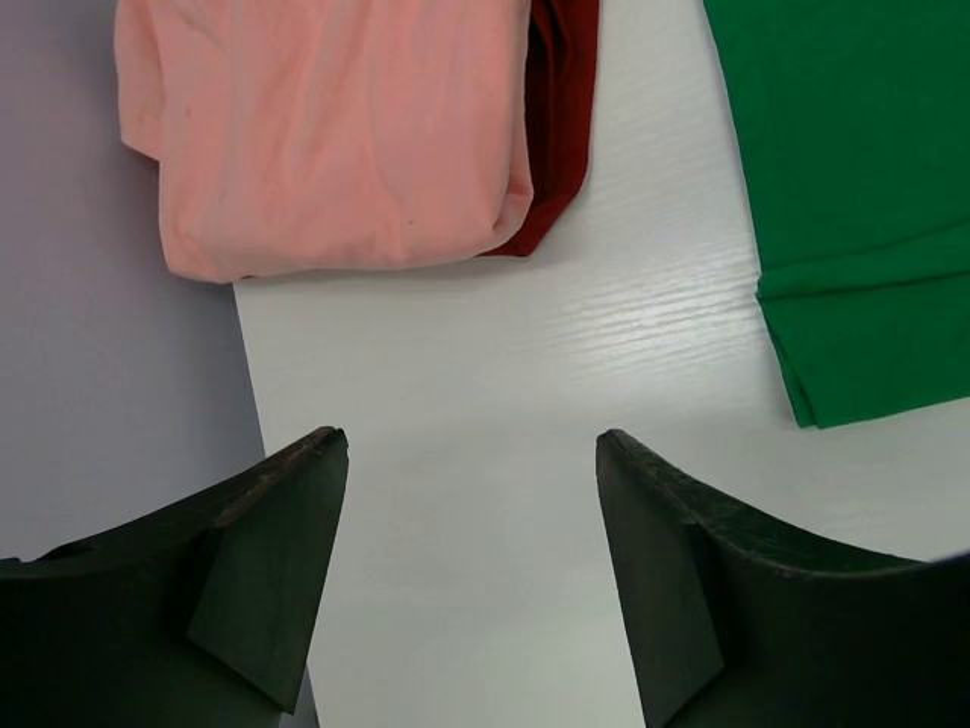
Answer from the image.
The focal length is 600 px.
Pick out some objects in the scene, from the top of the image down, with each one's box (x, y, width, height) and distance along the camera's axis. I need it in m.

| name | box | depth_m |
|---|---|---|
| green cloth | [705, 0, 265, 426] | 0.226 |
| pink cloth | [115, 0, 419, 282] | 0.284 |
| dark red cloth | [483, 0, 117, 256] | 0.261 |

